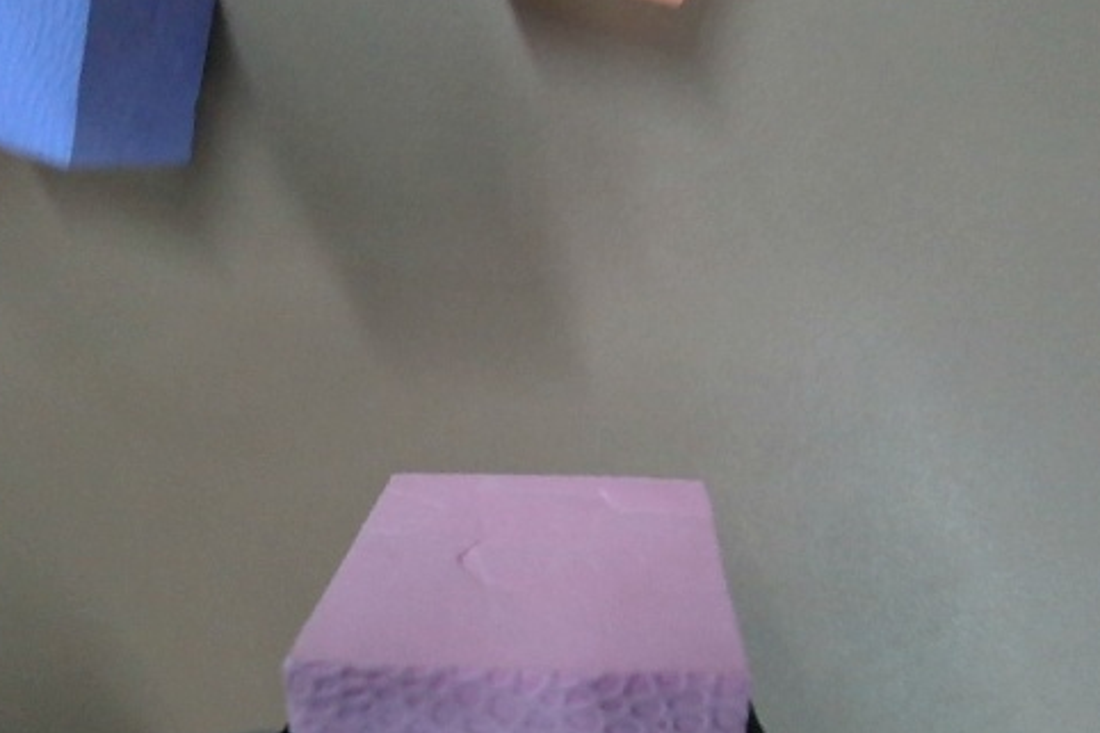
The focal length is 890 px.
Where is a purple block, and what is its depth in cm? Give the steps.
Pixel: (519, 672)
Endpoints: (288, 698), (747, 698)
Size in the image = 747 - 288 = 459 px
True size ≈ 5.8 cm
Distance from the camera = focal length * true size / size in the image = 890 * 5.8 / 459 = 11.2 cm
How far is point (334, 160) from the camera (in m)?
0.288
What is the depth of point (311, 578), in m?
0.329
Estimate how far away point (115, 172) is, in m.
0.295
